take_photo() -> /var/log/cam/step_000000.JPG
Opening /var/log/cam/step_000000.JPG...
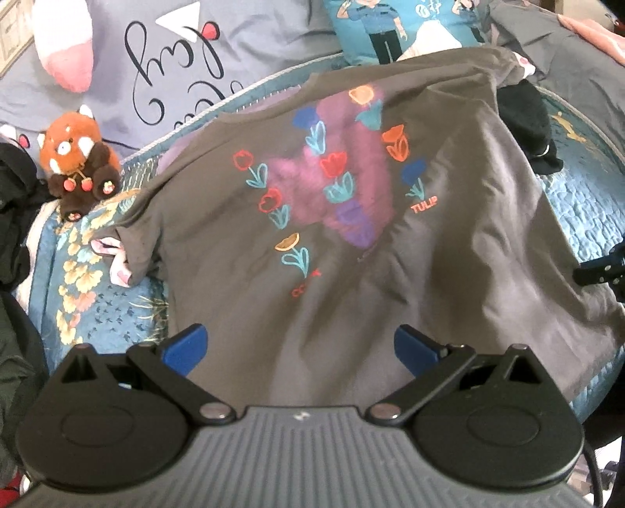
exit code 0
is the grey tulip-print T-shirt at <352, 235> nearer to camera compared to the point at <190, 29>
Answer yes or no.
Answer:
Yes.
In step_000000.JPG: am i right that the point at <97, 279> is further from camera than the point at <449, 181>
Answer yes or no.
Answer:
Yes.
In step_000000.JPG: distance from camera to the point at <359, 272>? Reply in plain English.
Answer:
Maybe 26.2 cm.
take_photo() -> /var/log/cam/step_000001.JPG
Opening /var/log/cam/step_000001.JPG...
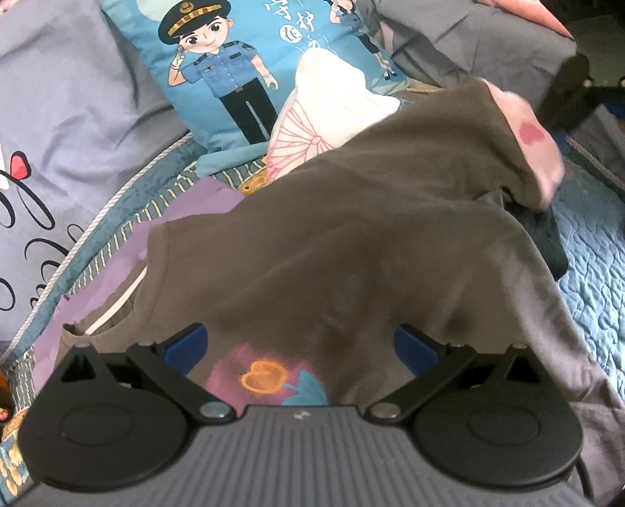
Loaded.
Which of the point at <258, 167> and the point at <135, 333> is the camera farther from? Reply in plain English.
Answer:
Looks like the point at <258, 167>.
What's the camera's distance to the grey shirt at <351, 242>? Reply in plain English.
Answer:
18.9 cm or so.
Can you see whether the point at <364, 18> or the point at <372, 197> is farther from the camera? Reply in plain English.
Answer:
The point at <364, 18> is farther.
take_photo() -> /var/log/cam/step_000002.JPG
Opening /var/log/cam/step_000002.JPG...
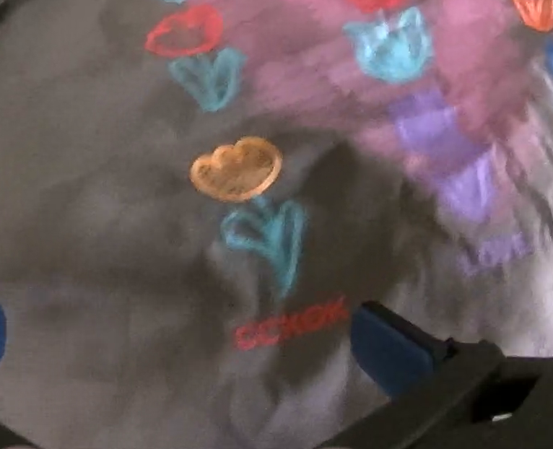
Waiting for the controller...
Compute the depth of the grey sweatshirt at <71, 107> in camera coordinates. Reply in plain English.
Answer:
I'd say 22.3 cm.
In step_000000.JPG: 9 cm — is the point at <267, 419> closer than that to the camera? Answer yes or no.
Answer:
Yes.
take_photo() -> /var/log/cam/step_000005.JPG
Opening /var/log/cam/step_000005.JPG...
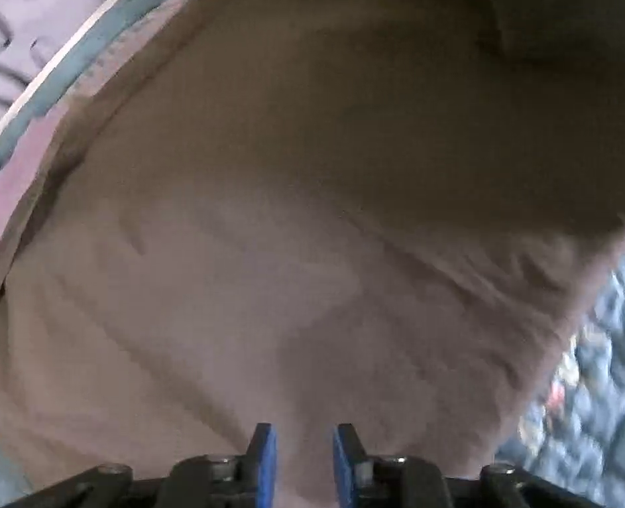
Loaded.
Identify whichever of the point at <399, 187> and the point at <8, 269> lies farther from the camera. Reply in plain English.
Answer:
The point at <8, 269> lies farther out.
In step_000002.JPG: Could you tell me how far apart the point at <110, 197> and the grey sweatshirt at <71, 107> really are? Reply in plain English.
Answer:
roughly 4.7 cm
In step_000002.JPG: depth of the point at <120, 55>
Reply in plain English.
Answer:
Around 22.8 cm.
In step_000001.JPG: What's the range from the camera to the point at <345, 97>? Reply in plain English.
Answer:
The camera is 24.6 cm from the point at <345, 97>.
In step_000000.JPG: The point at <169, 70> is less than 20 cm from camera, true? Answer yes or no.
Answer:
No.
